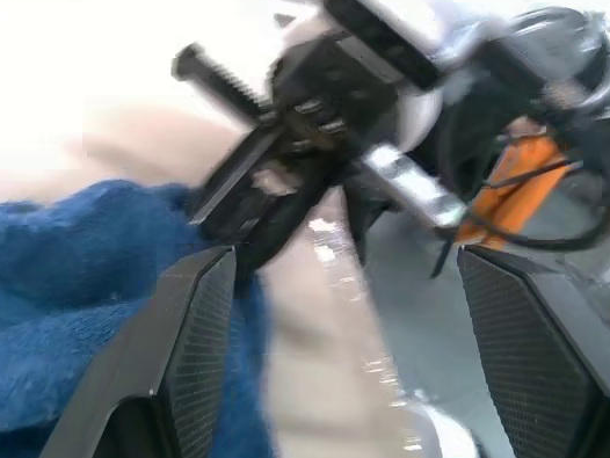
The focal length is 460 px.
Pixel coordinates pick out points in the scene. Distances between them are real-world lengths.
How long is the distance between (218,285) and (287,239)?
73 mm

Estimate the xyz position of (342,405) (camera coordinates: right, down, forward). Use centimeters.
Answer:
(1.3, 6.1, 15.7)

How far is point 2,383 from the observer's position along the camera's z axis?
0.299 ft

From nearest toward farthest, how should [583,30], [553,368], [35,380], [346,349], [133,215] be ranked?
[553,368], [35,380], [133,215], [346,349], [583,30]

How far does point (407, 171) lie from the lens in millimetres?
150

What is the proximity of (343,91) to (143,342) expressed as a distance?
0.348 ft

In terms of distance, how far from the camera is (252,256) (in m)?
0.15

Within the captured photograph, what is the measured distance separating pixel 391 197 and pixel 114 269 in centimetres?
9.0

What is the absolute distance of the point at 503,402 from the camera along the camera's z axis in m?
0.08

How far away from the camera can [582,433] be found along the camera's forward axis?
6.1 cm

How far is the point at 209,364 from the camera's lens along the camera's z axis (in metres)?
0.08

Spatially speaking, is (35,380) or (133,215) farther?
(133,215)

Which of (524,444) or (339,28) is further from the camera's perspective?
(339,28)

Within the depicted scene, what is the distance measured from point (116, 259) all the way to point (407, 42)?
10.8 centimetres

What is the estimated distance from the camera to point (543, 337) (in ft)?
0.22

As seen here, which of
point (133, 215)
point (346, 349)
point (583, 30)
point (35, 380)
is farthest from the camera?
point (583, 30)

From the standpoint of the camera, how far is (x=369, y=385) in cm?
16.9

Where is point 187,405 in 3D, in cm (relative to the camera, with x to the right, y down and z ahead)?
(-1.7, 2.6, 6.7)

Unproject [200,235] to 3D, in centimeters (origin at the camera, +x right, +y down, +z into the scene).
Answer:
(-3.4, 0.2, 15.0)

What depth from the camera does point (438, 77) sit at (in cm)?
14.2

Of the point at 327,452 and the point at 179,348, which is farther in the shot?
the point at 327,452

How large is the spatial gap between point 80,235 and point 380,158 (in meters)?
0.09

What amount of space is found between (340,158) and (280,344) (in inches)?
2.68
